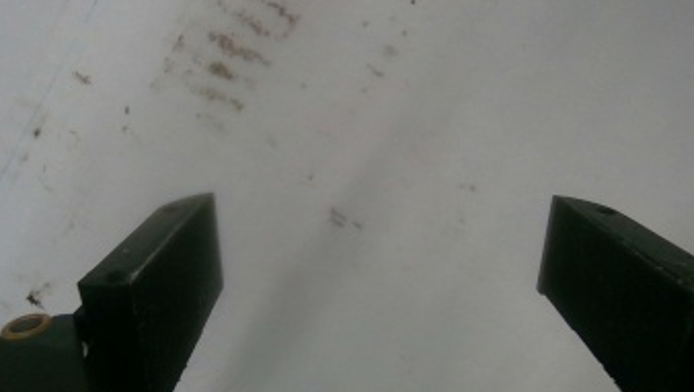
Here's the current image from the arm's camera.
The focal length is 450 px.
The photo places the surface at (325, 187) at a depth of 20 cm.
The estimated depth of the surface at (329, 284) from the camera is 20 cm.
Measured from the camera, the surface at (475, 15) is 19 cm away.
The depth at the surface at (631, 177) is 20 cm.
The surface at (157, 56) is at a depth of 19 cm.
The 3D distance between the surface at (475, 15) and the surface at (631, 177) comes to 10 cm.
